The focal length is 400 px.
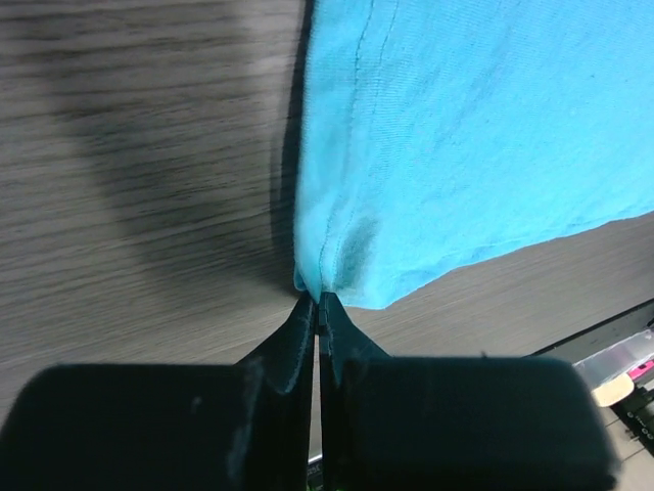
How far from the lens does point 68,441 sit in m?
0.03

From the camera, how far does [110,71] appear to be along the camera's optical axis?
0.07m

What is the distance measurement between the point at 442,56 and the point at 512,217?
0.09m

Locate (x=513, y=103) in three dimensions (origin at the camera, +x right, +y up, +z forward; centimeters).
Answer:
(5.5, 4.3, 11.9)

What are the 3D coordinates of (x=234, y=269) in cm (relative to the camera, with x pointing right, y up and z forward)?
(-2.9, -0.7, 12.4)

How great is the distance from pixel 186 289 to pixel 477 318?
19.1cm

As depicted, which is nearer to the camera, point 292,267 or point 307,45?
point 307,45

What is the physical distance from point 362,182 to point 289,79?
0.04 metres

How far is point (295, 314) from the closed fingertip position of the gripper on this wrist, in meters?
0.03

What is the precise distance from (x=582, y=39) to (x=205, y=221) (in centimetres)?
11.6

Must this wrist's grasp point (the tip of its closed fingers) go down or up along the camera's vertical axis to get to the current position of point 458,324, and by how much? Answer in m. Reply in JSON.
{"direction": "down", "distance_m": 0.029}

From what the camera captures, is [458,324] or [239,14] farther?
[458,324]

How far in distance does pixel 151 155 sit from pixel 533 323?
0.32 m

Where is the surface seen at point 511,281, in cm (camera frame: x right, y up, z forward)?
(10.5, -1.9, 22.9)

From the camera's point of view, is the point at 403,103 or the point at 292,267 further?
the point at 292,267

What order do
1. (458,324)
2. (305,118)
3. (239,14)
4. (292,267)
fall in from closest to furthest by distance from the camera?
(239,14), (305,118), (292,267), (458,324)

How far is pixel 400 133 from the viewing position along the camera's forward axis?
10.9cm

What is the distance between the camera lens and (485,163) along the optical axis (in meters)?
0.13

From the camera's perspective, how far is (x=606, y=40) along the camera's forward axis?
0.12 m

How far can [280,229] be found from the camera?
11.9cm

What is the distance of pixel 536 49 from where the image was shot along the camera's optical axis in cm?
10.7

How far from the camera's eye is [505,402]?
0.03 metres

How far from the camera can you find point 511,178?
148 millimetres

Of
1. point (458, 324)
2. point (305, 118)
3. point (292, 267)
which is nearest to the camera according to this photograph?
point (305, 118)

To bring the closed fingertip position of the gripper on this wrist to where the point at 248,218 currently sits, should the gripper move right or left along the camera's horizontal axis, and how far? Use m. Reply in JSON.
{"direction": "left", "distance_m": 0.019}

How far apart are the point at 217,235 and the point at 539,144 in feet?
0.37

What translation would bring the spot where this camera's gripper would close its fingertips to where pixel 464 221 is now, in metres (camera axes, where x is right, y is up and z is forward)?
(0.056, 0.028, 0.006)
